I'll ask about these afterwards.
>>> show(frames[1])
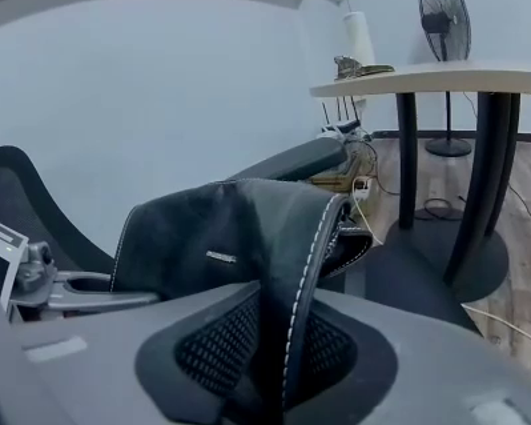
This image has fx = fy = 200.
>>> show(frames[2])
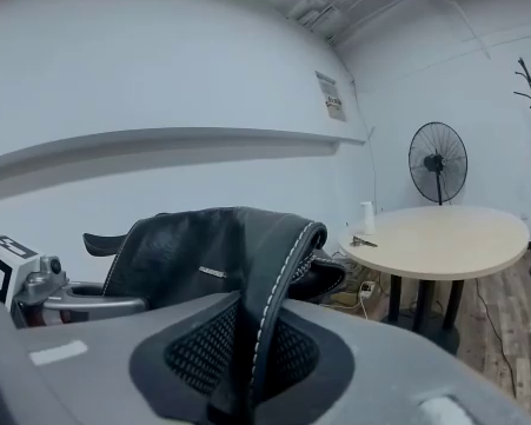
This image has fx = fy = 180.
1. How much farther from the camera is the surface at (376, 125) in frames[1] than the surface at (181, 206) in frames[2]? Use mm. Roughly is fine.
852
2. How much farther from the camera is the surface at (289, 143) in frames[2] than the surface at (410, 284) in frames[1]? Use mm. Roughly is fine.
1159
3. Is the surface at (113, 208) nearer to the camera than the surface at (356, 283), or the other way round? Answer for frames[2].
surface at (113, 208)
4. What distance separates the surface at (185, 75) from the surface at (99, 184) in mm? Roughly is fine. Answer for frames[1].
514
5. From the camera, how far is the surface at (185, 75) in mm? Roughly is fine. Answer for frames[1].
651
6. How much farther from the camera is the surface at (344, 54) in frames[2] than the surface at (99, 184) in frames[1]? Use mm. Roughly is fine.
1320
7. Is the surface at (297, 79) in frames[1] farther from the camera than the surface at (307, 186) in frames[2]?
no
